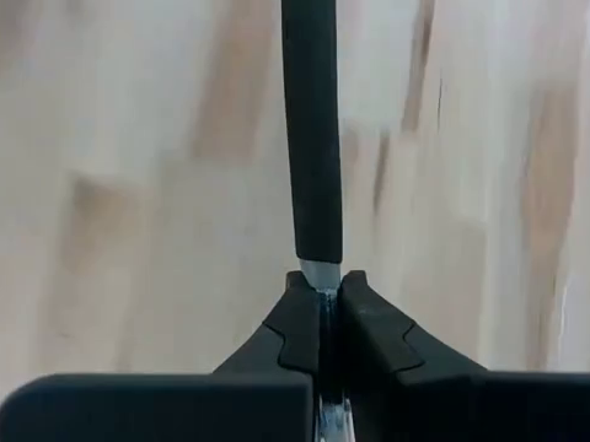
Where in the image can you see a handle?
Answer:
[311, 135]
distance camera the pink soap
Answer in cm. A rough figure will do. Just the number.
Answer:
not in this picture
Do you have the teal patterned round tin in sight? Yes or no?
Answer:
no
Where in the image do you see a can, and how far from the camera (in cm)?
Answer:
not in this picture
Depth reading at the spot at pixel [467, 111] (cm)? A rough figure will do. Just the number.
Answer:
22
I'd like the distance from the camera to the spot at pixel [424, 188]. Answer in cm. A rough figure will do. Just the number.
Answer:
21
